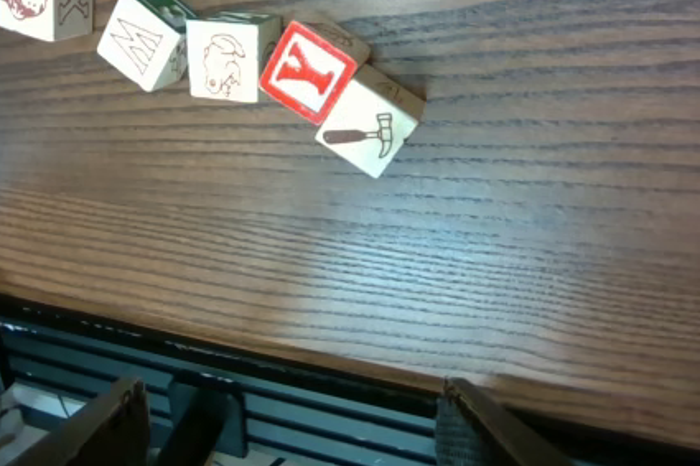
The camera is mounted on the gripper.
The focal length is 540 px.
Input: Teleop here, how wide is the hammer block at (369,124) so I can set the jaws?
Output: The hammer block at (369,124) measures 3.0 cm across.
